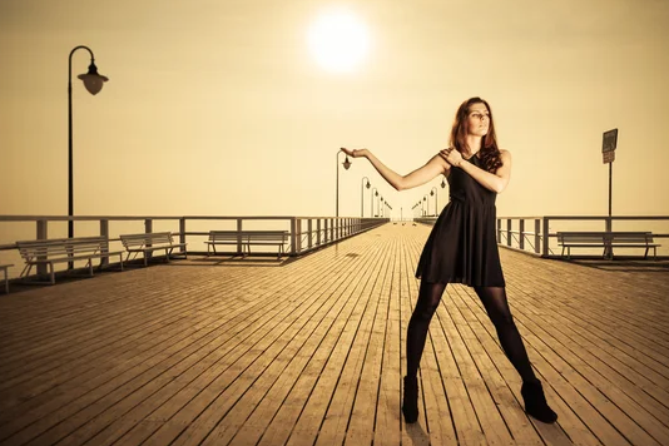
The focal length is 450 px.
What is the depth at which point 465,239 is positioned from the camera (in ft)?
7.90

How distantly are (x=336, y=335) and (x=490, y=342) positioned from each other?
145 centimetres

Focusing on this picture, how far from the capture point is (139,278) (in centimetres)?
844

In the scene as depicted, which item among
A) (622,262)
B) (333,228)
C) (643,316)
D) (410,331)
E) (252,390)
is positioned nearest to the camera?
(410,331)

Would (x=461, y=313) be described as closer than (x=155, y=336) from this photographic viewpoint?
No

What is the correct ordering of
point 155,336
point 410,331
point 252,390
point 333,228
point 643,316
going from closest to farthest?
point 410,331 → point 252,390 → point 155,336 → point 643,316 → point 333,228

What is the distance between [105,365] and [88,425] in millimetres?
1102

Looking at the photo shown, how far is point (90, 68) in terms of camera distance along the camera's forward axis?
32.3 feet

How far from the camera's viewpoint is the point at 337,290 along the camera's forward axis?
23.5ft

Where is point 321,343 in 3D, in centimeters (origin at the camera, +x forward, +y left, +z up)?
(410, 12, -111)

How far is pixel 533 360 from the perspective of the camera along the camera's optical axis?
3611mm

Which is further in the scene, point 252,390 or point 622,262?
point 622,262

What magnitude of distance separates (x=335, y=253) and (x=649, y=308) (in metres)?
9.23

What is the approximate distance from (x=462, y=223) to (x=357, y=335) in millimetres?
2320

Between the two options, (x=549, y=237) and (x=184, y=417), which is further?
(x=549, y=237)

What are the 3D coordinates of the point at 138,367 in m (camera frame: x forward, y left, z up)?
(3.42, 1.49, -1.10)

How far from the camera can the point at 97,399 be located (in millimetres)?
2836

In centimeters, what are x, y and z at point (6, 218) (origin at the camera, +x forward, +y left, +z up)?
(714, 521, 7)

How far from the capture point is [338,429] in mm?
2425

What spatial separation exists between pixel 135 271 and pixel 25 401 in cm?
722

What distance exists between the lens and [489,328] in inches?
183

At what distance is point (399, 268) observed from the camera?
10071mm

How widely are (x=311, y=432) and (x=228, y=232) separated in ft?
34.0
